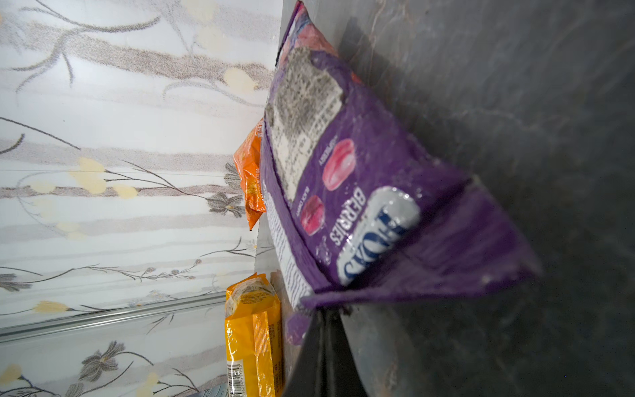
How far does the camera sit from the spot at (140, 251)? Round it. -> about 62 cm
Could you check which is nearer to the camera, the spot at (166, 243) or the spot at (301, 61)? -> the spot at (301, 61)
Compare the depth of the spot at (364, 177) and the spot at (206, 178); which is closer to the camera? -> the spot at (364, 177)
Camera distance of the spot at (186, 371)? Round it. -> about 75 cm
